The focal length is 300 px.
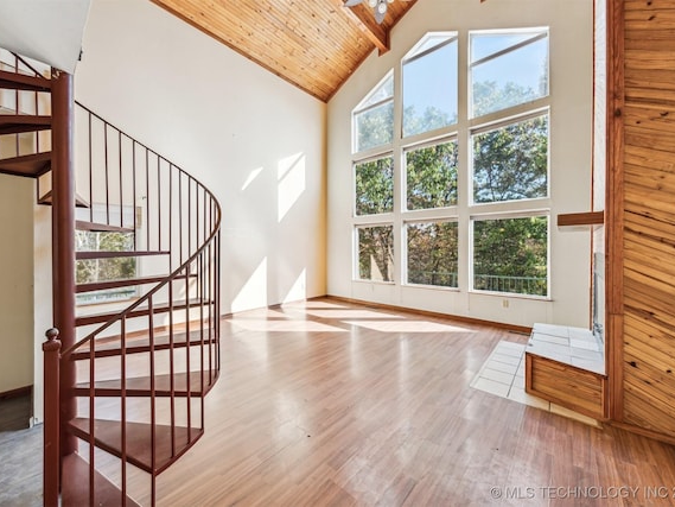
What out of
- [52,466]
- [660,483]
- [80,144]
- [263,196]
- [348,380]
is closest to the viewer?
[52,466]

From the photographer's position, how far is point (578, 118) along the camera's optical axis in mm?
4330

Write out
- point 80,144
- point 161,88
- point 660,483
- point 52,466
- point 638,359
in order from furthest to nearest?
point 161,88 > point 80,144 > point 638,359 > point 660,483 > point 52,466

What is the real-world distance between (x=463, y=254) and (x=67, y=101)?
17.8 ft

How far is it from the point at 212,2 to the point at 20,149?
3.83m

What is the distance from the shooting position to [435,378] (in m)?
3.18

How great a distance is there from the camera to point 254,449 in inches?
80.8

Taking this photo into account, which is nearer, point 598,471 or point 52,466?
point 52,466

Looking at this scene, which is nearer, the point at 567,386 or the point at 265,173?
the point at 567,386

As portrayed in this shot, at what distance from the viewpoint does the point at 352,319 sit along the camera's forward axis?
5.50m

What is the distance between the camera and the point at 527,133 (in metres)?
4.81

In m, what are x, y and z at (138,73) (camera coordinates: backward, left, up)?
(-4.36, 2.96, 2.67)

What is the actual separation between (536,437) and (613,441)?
0.51 meters

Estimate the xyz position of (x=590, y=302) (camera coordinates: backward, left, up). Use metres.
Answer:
(-4.21, -3.43, -0.66)

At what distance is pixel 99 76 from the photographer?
3.97 metres

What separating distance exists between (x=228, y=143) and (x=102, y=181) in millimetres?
2196

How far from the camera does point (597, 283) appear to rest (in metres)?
3.43

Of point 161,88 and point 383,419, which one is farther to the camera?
point 161,88

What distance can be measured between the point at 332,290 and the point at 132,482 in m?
5.88

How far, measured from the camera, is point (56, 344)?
1496 mm

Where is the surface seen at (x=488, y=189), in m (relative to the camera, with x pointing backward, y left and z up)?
(-5.18, -2.53, 1.08)

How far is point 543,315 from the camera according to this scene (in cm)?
460

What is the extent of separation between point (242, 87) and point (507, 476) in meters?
6.63
